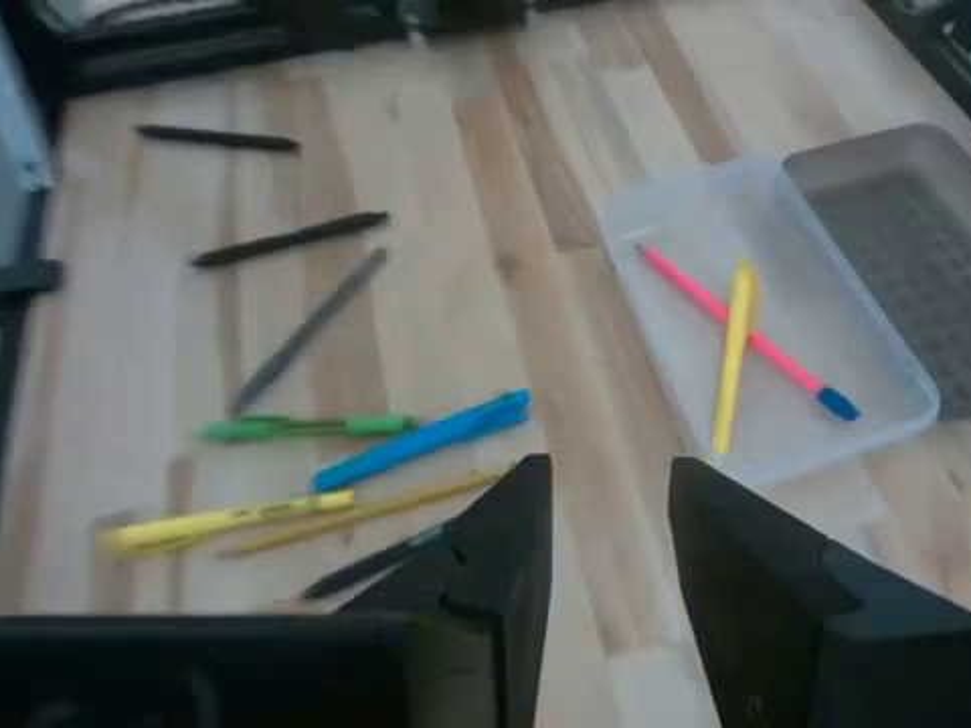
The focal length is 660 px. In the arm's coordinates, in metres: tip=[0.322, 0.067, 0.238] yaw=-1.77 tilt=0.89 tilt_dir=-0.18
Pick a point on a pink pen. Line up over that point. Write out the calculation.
Pink pen: at (779, 358)
Going straight down, the gripper lands at: (579, 665)
Offset right in the picture ≈ 0.125 m
Offset up in the picture ≈ 0.172 m
Picture right, in the arm's axes = (cos(yaw), sin(yaw)) = (cos(-1.77), sin(-1.77)) = (-0.198, -0.980)
Picture up, in the arm's axes = (-sin(yaw), cos(yaw)) = (0.980, -0.198)
Move = offset right × picture right + offset up × picture up = 0.125 × (-0.198, -0.980) + 0.172 × (0.980, -0.198) = (0.144, -0.157) m
New position = tip + move = (0.322, 0.067) + (0.144, -0.157) = (0.466, -0.090) m
Distance to move = √(0.144² + (-0.157)²) = 0.213 m
Lined up before moving (within 0.02 m)? 0.213 ≥ 0.02, so no
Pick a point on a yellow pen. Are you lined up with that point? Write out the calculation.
Yellow pen: at (731, 365)
Going straight down, the gripper lands at: (579, 665)
Offset right in the picture ≈ 0.096 m
Offset up in the picture ≈ 0.168 m
Picture right, in the arm's axes = (cos(yaw), sin(yaw)) = (cos(-1.77), sin(-1.77)) = (-0.198, -0.980)
Picture up, in the arm's axes = (-sin(yaw), cos(yaw)) = (0.980, -0.198)
Move = offset right × picture right + offset up × picture up = 0.096 × (-0.198, -0.980) + 0.168 × (0.980, -0.198) = (0.146, -0.127) m
New position = tip + move = (0.322, 0.067) + (0.146, -0.127) = (0.468, -0.060) m
Distance to move = √(0.146² + (-0.127)²) = 0.194 m
Lined up (within 0.02 m)? 0.194 ≥ 0.02, so no
